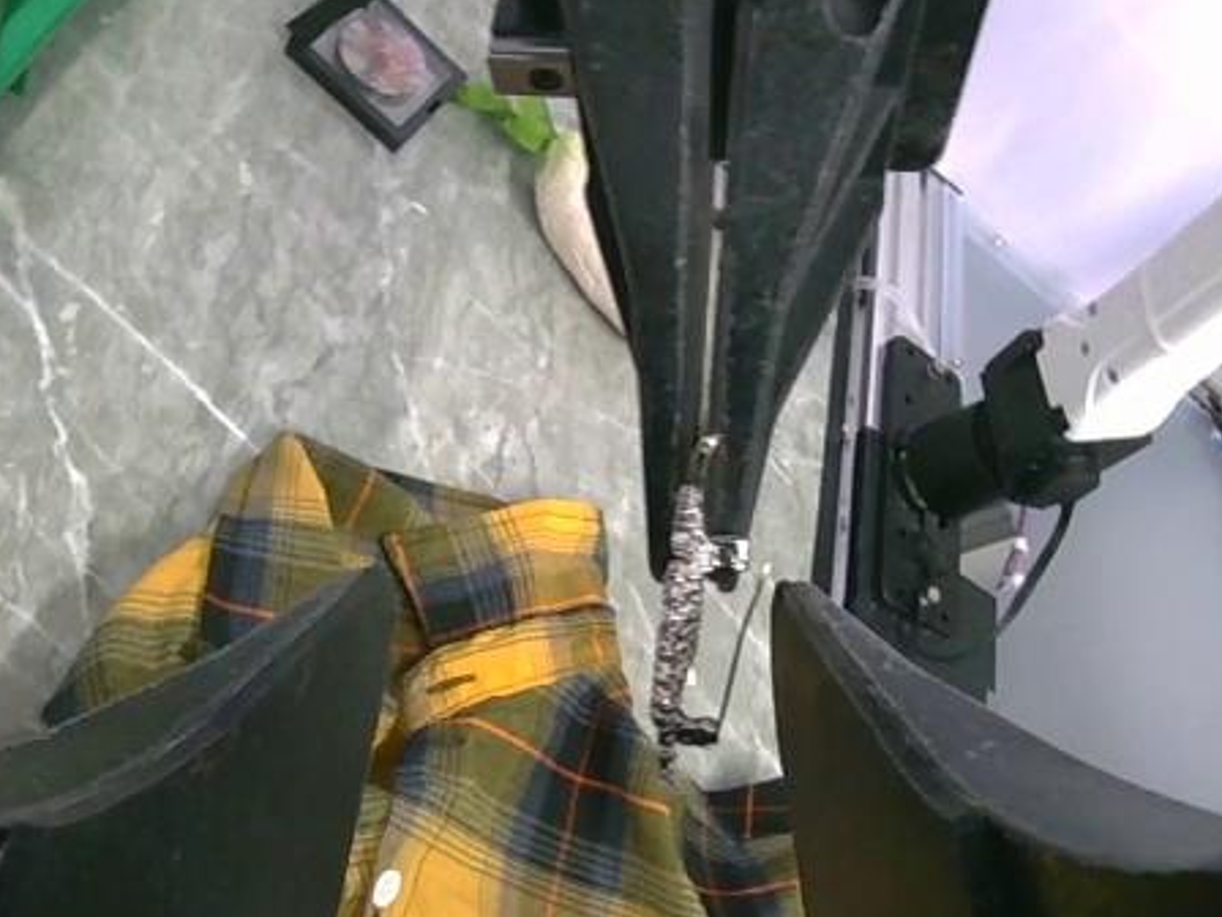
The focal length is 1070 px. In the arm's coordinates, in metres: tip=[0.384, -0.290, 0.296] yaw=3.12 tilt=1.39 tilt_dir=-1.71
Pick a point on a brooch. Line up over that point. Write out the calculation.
Brooch: pixel (677, 609)
Where the gripper would land: (575, 600)
Gap right in the image ~ 0.004 m
Gap up in the image ~ -0.006 m
Image right, in the arm's axes = (cos(yaw), sin(yaw)) = (cos(3.12), sin(3.12)) = (-1.000, 0.022)
Image up, in the arm's axes = (-sin(yaw), cos(yaw)) = (-0.022, -1.000)
Move = gap right * image right + gap up * image up = 0.004 * (-1.000, 0.022) + (-0.006) * (-0.022, -1.000) = (-0.004, 0.006) m
Target = tip + move = (0.384, -0.290) + (-0.004, 0.006) = (0.380, -0.284) m
Distance to move = sqrt((-0.004)**2 + 0.006**2) = 0.007 m
Lined up already (within 0.02 m)? 0.007 < 0.02, so yes
